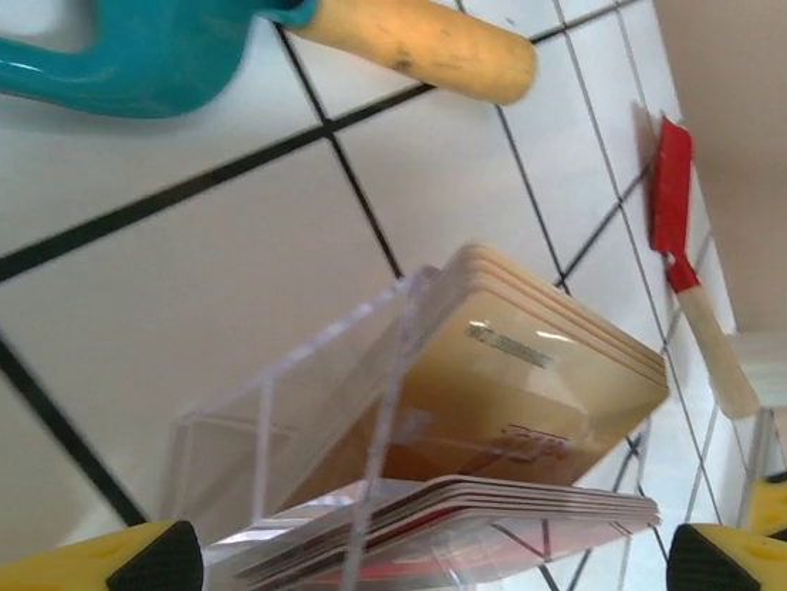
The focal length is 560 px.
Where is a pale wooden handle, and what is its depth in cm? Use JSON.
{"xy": [736, 398], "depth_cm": 35.5}
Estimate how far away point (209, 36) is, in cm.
12.3
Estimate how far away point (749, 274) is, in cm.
54.9
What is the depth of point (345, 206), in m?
0.161
